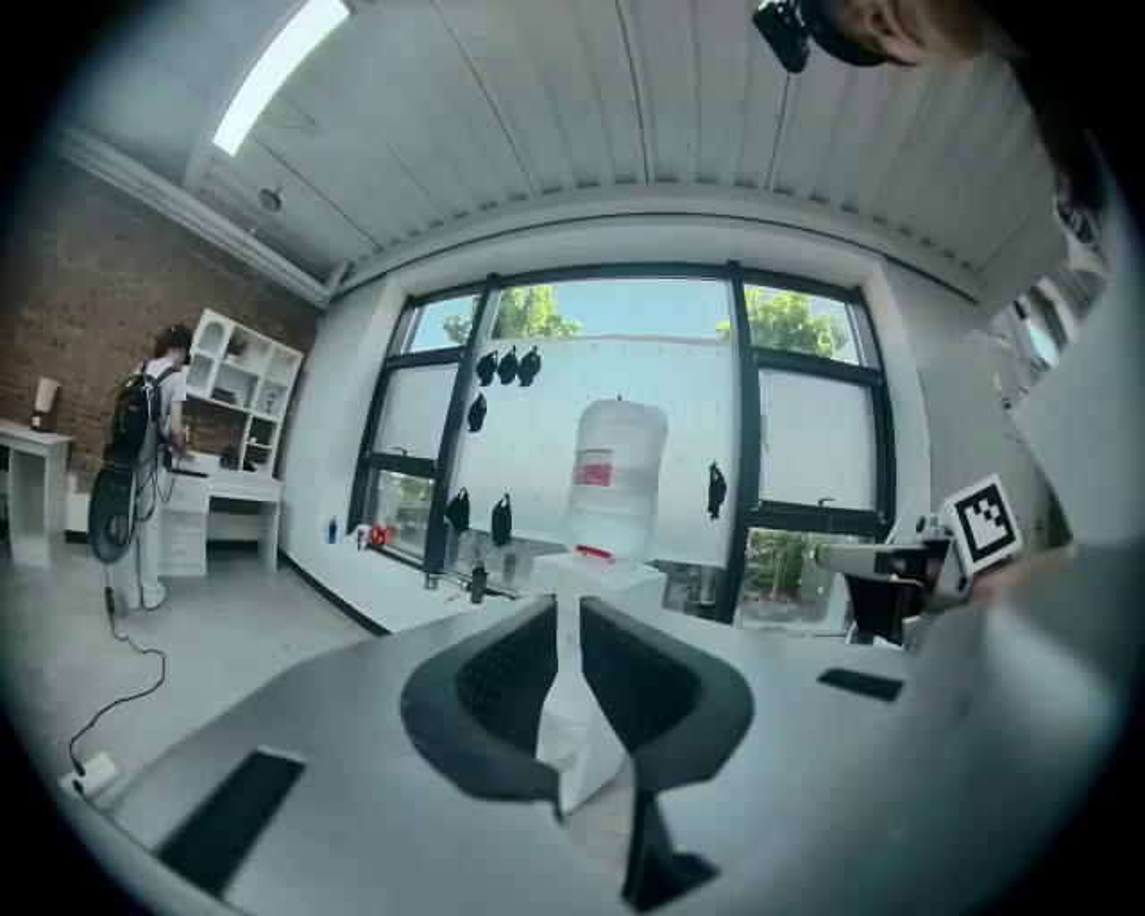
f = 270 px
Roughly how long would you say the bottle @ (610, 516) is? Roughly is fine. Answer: 416 mm
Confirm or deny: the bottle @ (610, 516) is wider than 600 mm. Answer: No
